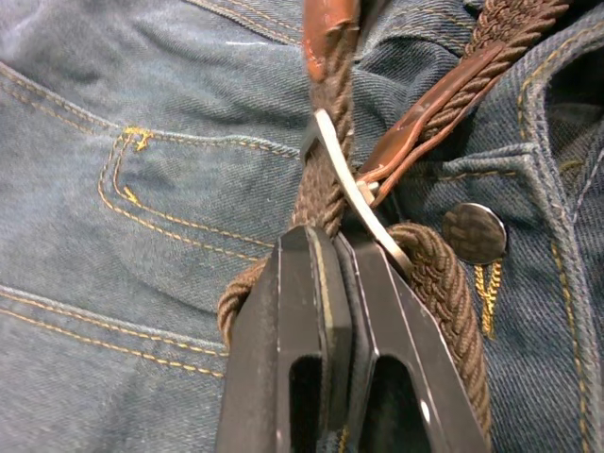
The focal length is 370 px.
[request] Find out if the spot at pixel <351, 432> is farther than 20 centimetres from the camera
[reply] no
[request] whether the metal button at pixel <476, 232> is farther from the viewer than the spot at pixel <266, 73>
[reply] no
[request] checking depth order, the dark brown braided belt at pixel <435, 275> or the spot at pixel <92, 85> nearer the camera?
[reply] the dark brown braided belt at pixel <435, 275>
